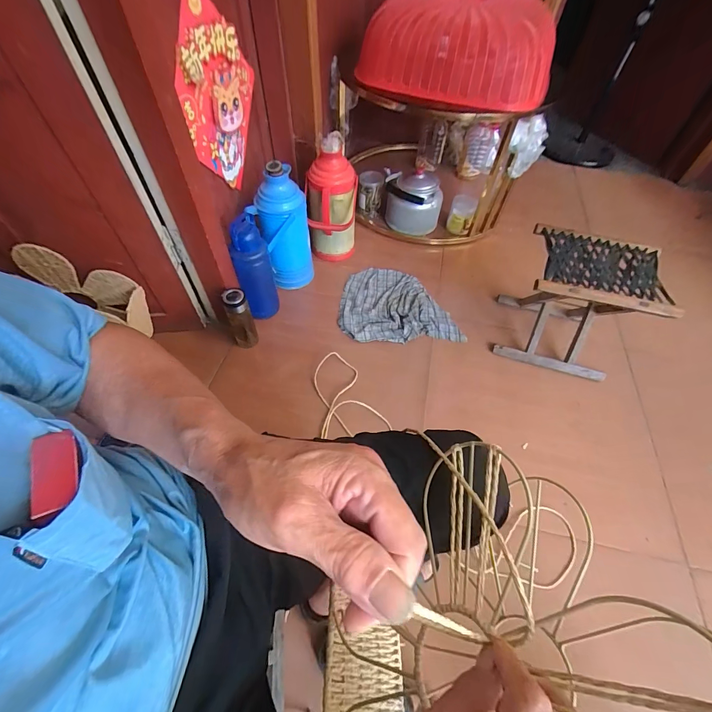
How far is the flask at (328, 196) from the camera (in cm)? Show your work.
Endpoints: (334, 130), (326, 260)
True span: about 42.1 cm
Span in the image = sqrt((334 - 326)^2 + (260 - 130)^2) = 130 px
Focal length: about 340 px
Distance = focal length * true span / span in the image = 340 * 42.1 / 130 = 110.1 cm
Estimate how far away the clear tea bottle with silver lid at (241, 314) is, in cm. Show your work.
Endpoints: (231, 287), (248, 348)
True span: about 17.4 cm
Span in the image = sqrt((248 - 231)^2 + (348 - 287)^2) = 63 px
Distance = focal length * true span / span in the image = 340 * 17.4 / 63 = 93.9 cm
